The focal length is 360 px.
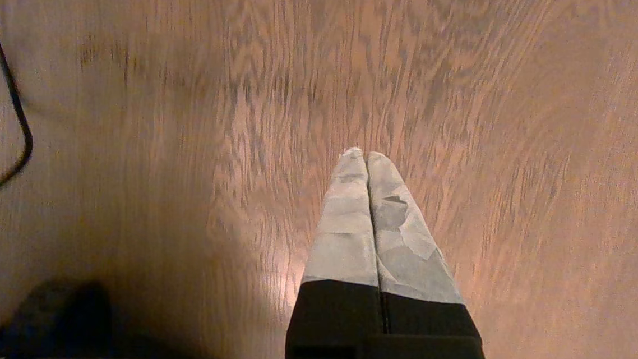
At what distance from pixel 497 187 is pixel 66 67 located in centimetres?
61.5

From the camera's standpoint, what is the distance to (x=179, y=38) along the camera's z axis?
1.541 ft

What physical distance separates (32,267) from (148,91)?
0.33 metres

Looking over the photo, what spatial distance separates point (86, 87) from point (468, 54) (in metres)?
0.51

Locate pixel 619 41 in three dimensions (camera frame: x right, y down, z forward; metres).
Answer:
(0.409, -0.187, 0.473)

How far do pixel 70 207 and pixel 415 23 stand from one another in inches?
21.38

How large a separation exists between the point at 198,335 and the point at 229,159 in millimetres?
289

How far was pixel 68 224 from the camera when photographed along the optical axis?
52.8 centimetres

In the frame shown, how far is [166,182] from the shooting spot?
515 mm

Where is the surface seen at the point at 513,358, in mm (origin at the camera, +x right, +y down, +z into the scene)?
(330, 303, 595)

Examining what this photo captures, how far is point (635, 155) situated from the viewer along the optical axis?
0.52m

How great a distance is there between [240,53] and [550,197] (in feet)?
1.62

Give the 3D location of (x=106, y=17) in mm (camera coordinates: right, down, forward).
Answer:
(-270, -206, 463)

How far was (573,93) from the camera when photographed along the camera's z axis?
48.9 centimetres

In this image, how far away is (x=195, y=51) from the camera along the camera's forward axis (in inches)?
18.64

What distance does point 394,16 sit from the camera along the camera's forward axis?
46.3cm

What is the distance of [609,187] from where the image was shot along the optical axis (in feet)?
1.73

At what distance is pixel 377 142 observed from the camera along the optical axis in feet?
1.65
